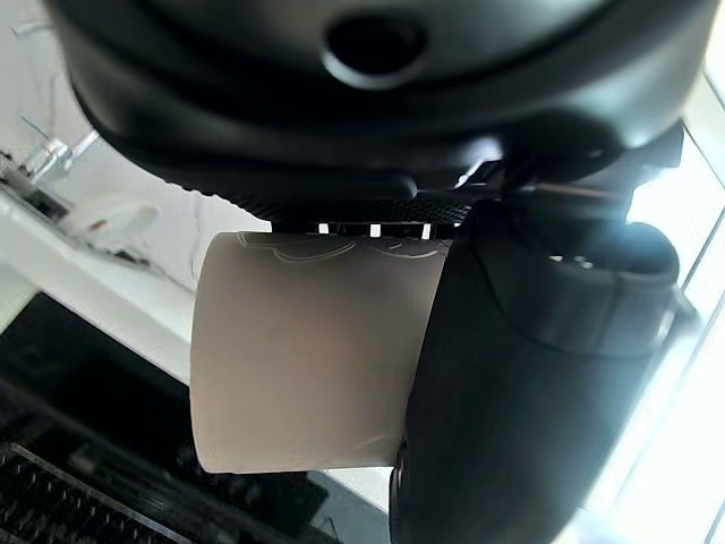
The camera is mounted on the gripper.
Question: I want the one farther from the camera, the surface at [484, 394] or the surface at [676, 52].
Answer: The surface at [484, 394]

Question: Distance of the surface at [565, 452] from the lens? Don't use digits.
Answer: Six centimetres

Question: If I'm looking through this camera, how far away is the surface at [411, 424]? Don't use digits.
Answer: Eight centimetres

